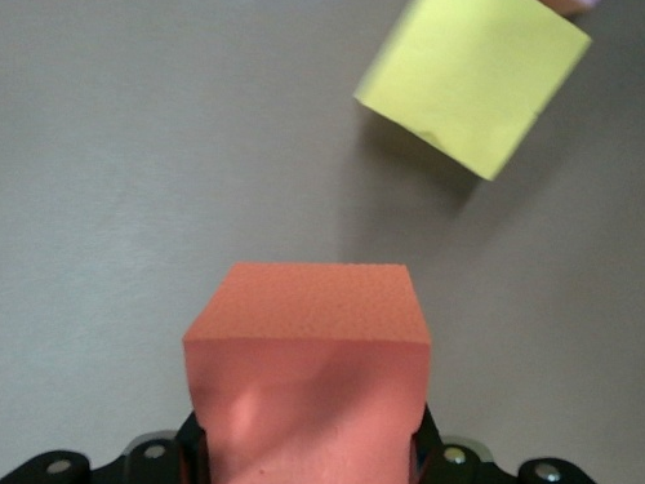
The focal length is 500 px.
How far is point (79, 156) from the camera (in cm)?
24.2
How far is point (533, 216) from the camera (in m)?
0.26
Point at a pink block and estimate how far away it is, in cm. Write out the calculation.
Pixel: (307, 355)
Endpoints: (192, 401), (425, 401)
Size in pixels = 425 - 192 = 233 px
Physical size: about 5.8 cm
Distance = focal length * physical size / size in pixels = 500 * 5.8 / 233 = 12.4 cm
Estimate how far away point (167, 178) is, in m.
0.25
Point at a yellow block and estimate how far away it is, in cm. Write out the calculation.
Pixel: (476, 56)
Endpoints: (403, 17), (539, 113)
Size in pixels = sqrt((539 - 403)^2 + (113 - 17)^2) = 166 px
Physical size: about 6.2 cm
Distance = focal length * physical size / size in pixels = 500 * 6.2 / 166 = 18.7 cm
